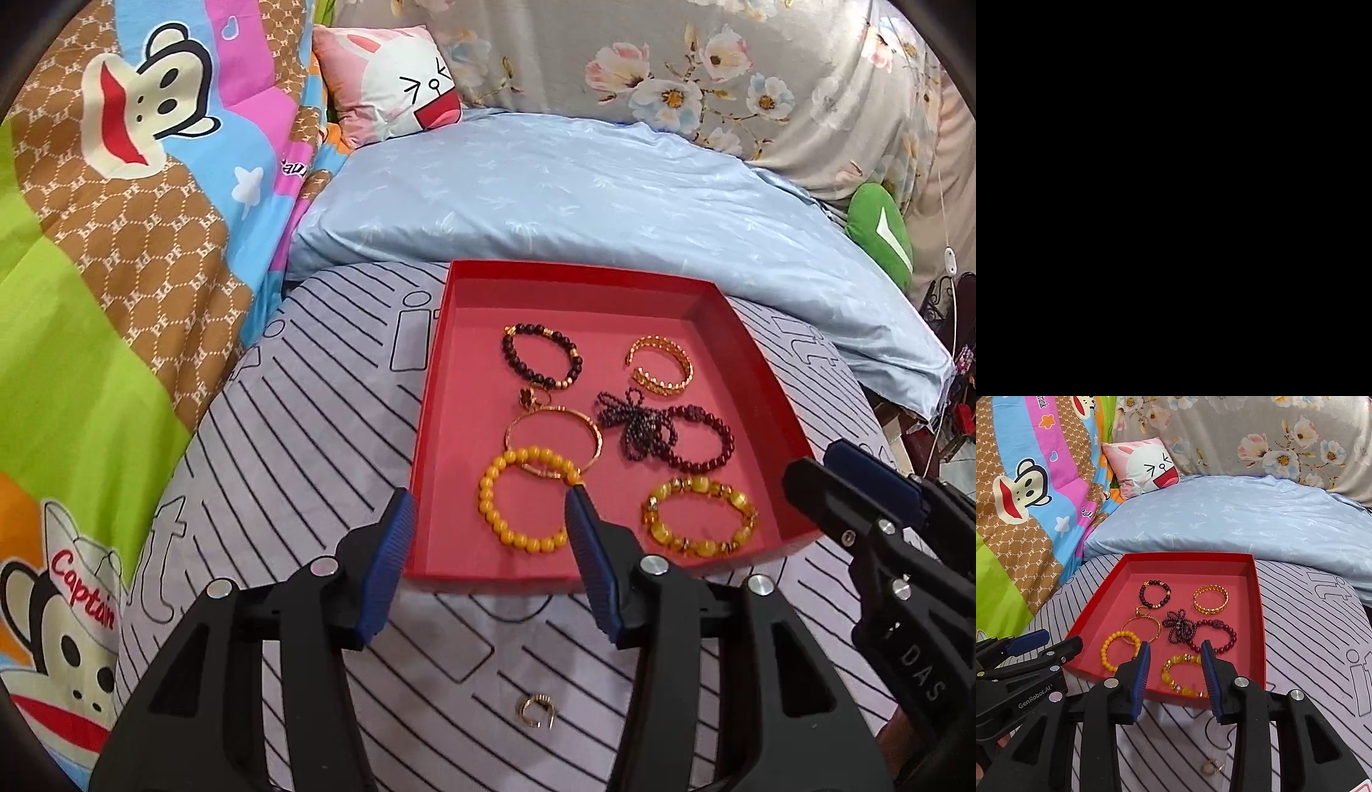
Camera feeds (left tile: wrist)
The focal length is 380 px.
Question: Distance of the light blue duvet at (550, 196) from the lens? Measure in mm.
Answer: ~430 mm

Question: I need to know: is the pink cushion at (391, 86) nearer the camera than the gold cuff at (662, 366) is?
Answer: no

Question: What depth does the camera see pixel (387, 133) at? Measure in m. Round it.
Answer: ~0.65 m

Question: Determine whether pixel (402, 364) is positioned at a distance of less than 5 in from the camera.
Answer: no

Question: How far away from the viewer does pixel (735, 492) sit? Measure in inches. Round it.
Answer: ~8 in

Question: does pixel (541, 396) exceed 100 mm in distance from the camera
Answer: yes

